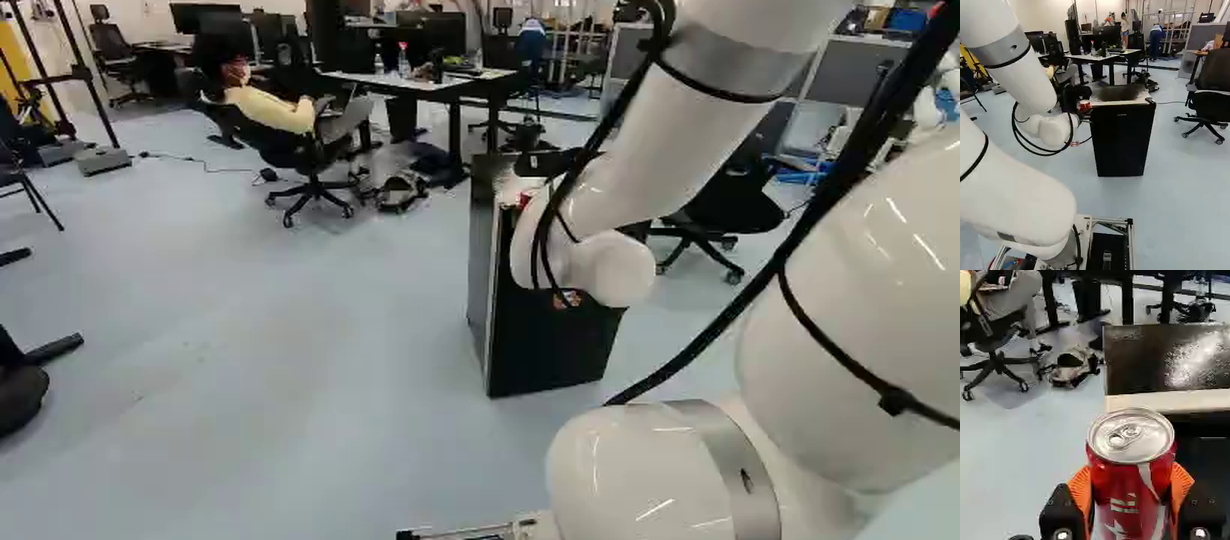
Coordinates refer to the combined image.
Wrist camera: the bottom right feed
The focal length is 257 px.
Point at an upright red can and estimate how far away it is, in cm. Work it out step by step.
Location: (1130, 484)
Edges: (1092, 480), (1169, 480)
Apparent size = 1169 - 1092 = 77 px
Physical size ≈ 5.0 cm
Depth = focal length × physical size / apparent size = 257 × 5.0 / 77 = 16.7 cm
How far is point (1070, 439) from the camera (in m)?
1.518
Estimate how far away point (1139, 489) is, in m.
0.160
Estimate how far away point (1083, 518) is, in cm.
13.9
